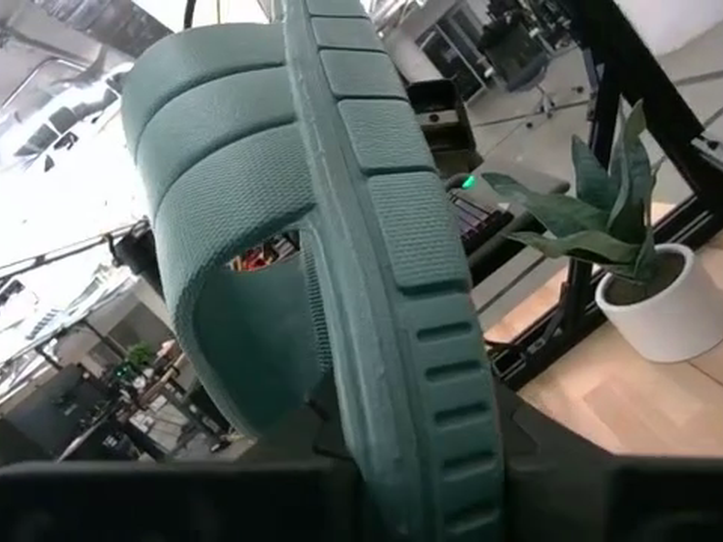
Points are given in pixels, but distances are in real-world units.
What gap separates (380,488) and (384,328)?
2.1cm

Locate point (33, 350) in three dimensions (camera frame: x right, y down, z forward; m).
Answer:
(-2.742, 0.662, 3.989)

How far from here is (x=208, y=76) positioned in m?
0.10

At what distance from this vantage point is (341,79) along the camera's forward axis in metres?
0.09

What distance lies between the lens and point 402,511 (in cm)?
6.4

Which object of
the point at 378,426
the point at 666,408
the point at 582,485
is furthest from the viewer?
the point at 666,408

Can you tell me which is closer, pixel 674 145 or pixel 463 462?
pixel 463 462

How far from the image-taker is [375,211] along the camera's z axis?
7.7cm

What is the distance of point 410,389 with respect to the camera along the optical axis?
0.07 metres

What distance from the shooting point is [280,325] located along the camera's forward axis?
16.2 centimetres

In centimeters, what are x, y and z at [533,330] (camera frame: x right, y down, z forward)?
(22.2, 7.7, 63.2)

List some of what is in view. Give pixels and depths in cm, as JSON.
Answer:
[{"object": "strap", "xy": [416, 407], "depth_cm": 6.5}, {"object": "white pot", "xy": [642, 286], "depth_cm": 48.1}]

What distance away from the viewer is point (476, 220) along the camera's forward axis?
95.2 centimetres

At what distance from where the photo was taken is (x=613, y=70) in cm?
52.5

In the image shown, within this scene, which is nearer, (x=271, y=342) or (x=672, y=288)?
(x=271, y=342)

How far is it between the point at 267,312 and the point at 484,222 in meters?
0.81
